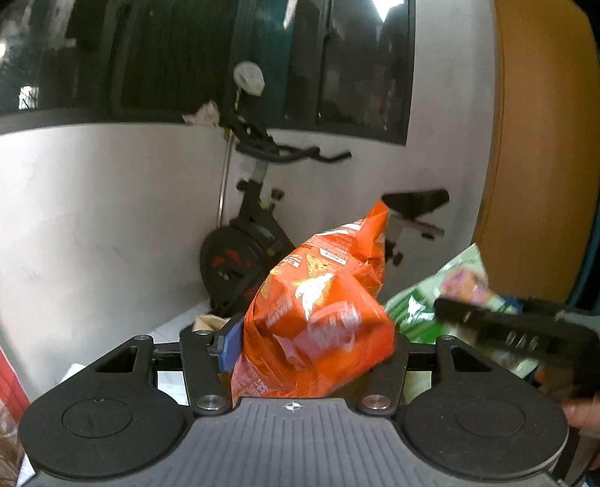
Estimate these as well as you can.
Question: Which one's further back, the black exercise bike at (255, 232) or pixel (477, 236)?
Answer: The black exercise bike at (255, 232) is farther.

Question: How far does the white wall at (93, 232) lie from the point of view of this shot?
Answer: I'd say 878 mm.

Question: Which object, pixel (357, 132) or the green bag at (444, 292), has more distance to the camera?
Answer: My answer is pixel (357, 132).

Question: Determine whether pixel (240, 202) is positioned at a distance of less than 3000 mm from the camera.
Answer: Yes

Question: I wonder if pixel (333, 452) is further away from the camera than pixel (210, 143).
Answer: No

Question: Can you tell how far pixel (230, 73) is from the camera?
Answer: 1363 mm.

Question: Any idea how far the green bag at (444, 292) is from the black exercise bike at (255, 232)?
Answer: About 1008 mm.

Question: Guess how far pixel (260, 81) is from the lens.
Answer: About 1314 mm.

